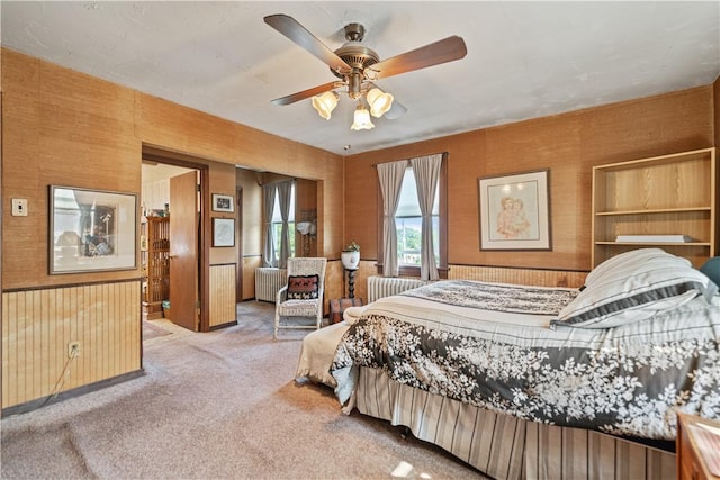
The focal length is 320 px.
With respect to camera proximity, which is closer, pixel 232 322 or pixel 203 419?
pixel 203 419

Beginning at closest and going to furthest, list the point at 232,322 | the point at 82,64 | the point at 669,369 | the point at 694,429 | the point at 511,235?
the point at 694,429, the point at 669,369, the point at 82,64, the point at 511,235, the point at 232,322

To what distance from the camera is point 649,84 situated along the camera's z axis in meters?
2.75

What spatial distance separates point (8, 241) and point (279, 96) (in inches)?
88.9

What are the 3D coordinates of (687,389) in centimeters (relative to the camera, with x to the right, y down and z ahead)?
(128, 59, 127)

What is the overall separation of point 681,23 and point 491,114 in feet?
5.16

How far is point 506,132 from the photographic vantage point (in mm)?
3719

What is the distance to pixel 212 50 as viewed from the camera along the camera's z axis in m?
2.22

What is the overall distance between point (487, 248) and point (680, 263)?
232cm

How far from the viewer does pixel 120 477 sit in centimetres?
166

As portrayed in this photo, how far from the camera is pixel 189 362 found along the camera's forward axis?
3186 mm

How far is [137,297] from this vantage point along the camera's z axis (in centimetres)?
288

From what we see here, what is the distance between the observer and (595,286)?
1.69 m

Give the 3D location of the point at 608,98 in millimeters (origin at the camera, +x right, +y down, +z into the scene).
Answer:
(2307, -1319, 3016)

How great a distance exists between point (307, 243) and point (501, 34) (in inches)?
172

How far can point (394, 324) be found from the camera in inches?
78.1

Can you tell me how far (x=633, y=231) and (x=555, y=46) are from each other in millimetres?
1914

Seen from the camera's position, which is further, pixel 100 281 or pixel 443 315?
pixel 100 281

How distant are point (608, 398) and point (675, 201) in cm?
243

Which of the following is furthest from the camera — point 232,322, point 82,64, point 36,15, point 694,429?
point 232,322

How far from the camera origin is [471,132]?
395cm

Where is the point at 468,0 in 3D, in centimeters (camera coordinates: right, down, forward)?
(59, -130, 176)

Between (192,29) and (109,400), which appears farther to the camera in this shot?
(109,400)
